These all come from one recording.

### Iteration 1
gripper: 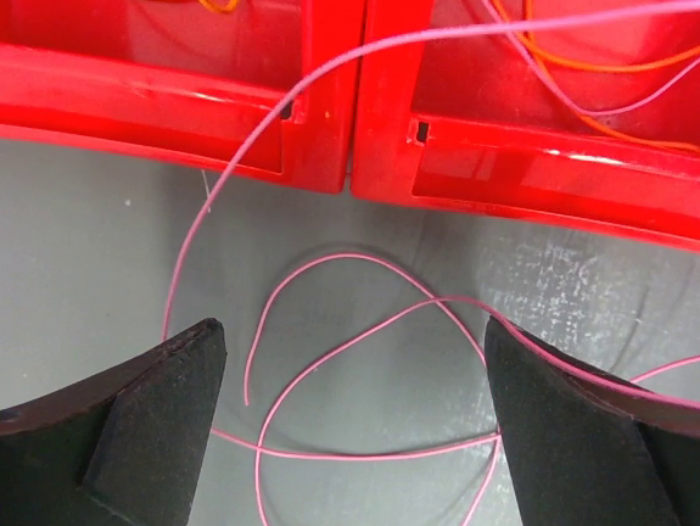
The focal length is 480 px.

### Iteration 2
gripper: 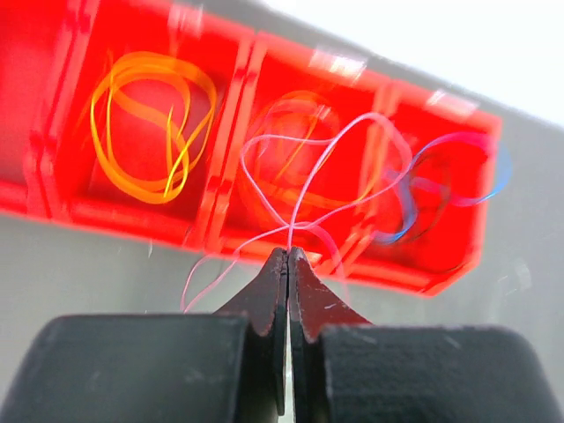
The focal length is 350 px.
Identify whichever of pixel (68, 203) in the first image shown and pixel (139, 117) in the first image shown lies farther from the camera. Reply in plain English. Looks like pixel (68, 203) in the first image shown.
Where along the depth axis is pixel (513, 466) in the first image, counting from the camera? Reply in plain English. The camera is 121 mm from pixel (513, 466) in the first image.
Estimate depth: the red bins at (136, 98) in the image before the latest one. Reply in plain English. 107 mm from the camera.
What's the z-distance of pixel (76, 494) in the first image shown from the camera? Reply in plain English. 71 mm from the camera.
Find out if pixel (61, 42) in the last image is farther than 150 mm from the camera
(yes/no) yes
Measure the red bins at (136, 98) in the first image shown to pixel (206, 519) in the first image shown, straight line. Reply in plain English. My estimate is 151 mm.
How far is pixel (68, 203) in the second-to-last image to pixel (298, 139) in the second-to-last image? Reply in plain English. Close to 98 mm.
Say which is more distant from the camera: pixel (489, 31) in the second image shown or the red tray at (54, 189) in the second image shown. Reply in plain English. My answer is pixel (489, 31) in the second image shown.
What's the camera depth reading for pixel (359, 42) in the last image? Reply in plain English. Around 382 mm.
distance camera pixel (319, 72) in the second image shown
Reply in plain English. Estimated at 289 mm.
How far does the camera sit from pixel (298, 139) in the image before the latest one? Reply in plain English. Depth: 104 mm.
